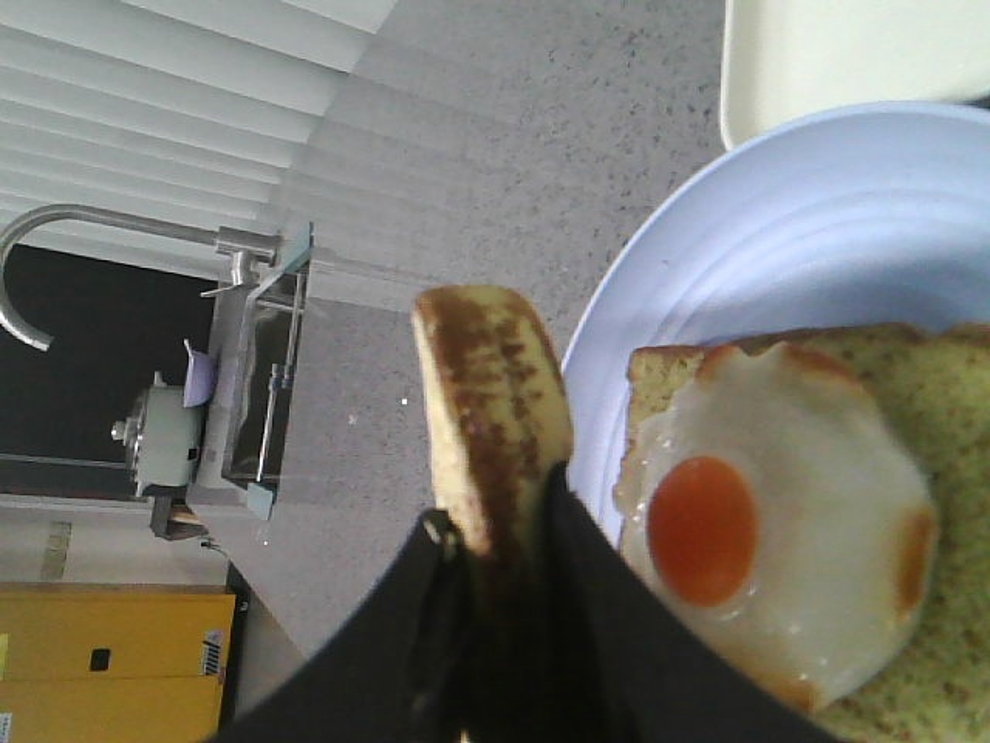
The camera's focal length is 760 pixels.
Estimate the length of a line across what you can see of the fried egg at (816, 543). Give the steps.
Real size ~ 8.1 cm
Edge pixels: (670, 406), (909, 631)
Size in pixels = sqrt((909 - 670)**2 + (631 - 406)**2) = 328 px
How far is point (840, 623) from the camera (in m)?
0.150
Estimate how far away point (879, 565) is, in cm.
14.8
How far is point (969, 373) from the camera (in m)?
0.149
